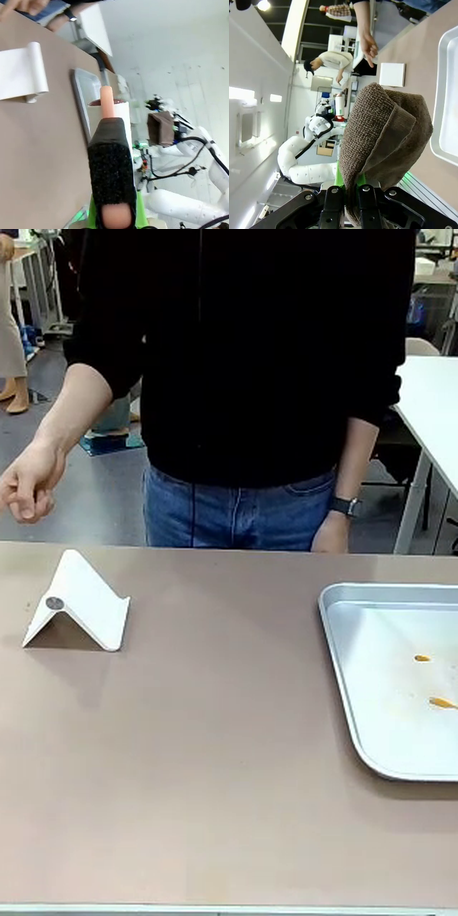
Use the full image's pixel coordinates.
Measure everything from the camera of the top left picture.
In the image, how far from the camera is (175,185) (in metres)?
3.777

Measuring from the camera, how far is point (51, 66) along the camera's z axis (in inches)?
27.98

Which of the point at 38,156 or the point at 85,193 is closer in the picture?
the point at 38,156

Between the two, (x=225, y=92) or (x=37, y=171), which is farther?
(x=225, y=92)

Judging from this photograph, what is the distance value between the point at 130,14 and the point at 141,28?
0.462 m

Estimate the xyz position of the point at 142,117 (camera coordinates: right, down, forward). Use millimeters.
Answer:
(446, 41, 3674)

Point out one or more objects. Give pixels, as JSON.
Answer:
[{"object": "white lint roller", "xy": [114, 109]}]

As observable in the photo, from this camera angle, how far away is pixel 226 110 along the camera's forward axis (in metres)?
3.564

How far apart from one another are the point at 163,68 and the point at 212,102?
0.986m

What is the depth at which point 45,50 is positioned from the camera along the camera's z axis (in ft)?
2.283

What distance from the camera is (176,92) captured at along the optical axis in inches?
147.73

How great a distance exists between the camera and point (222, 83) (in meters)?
3.591

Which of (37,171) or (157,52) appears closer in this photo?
(37,171)

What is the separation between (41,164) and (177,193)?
367.9 centimetres

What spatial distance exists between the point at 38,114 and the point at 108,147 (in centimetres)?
51.7

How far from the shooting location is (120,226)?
103 millimetres

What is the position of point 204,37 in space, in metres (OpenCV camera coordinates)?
(1.522, -1.340, 3.665)

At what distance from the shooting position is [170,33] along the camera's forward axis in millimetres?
3782
